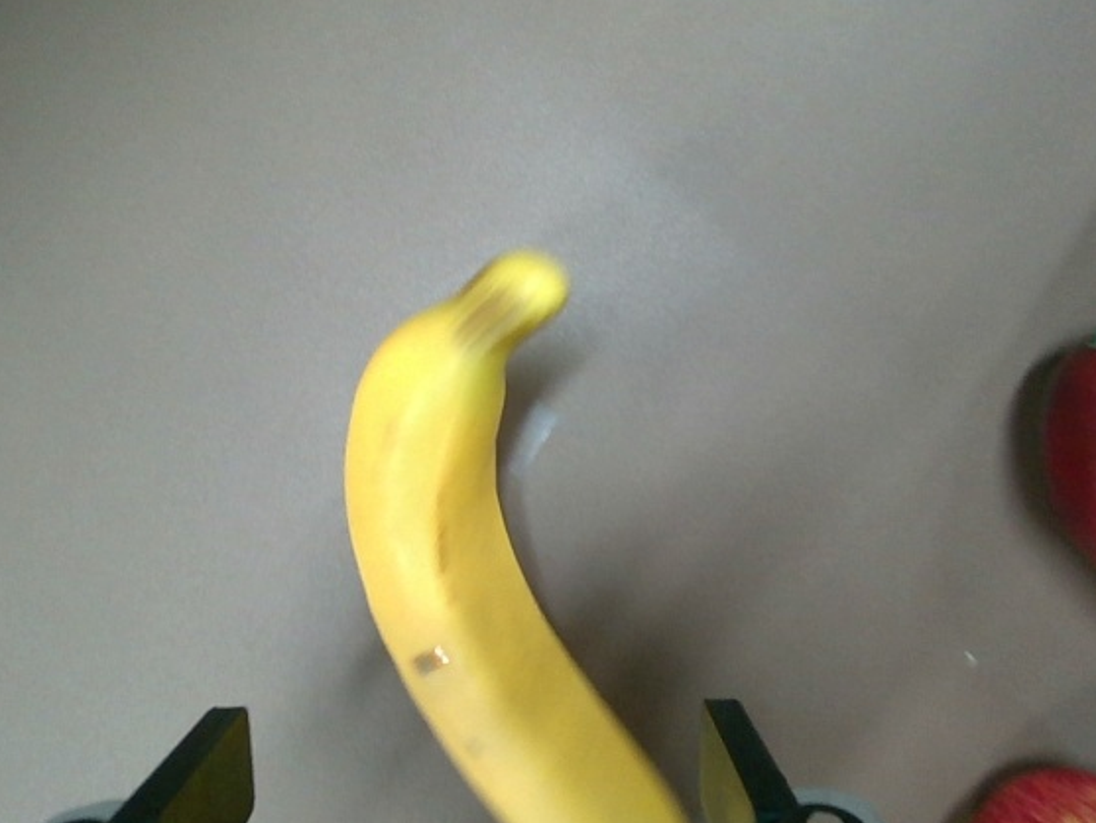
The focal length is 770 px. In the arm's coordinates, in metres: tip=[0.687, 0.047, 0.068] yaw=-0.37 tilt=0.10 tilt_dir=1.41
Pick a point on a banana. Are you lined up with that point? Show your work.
Banana: at (538, 747)
Spot straight below the gripper: (490, 684)
Gap right in the picture ≈ 0.012 m
Gap up in the picture ≈ -0.017 m
Picture right, in the arm's axes = (cos(yaw), sin(yaw)) = (cos(-0.37), sin(-0.37)) = (0.932, -0.362)
Picture up, in the arm's axes = (-sin(yaw), cos(yaw)) = (0.362, 0.932)
Move = gap right × picture right + gap up × picture up = 0.012 × (0.932, -0.362) + (-0.017) × (0.362, 0.932) = (0.005, -0.020) m
New position = tip + move = (0.687, 0.047) + (0.005, -0.020) = (0.692, 0.027) m
Length of the move = √(0.005² + (-0.020)²) = 0.021 m
Lined up (within 0.02 m)? 0.021 ≥ 0.02, so no
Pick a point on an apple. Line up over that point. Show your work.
Apple: at (1095, 822)
Spot straight below the gripper: (490, 684)
Gap right in the picture ≈ 0.161 m
Gap up in the picture ≈ -0.046 m
Picture right, in the arm's axes = (cos(yaw), sin(yaw)) = (cos(-0.37), sin(-0.37)) = (0.932, -0.362)
Picture up, in the arm's axes = (-sin(yaw), cos(yaw)) = (0.362, 0.932)
Move = gap right × picture right + gap up × picture up = 0.161 × (0.932, -0.362) + (-0.046) × (0.362, 0.932) = (0.133, -0.101) m
New position = tip + move = (0.687, 0.047) + (0.133, -0.101) = (0.820, -0.054) m
Length of the move = √(0.133² + (-0.101)²) = 0.167 m
Lined up to begin with (within 0.02 m)? 0.167 ≥ 0.02, so no
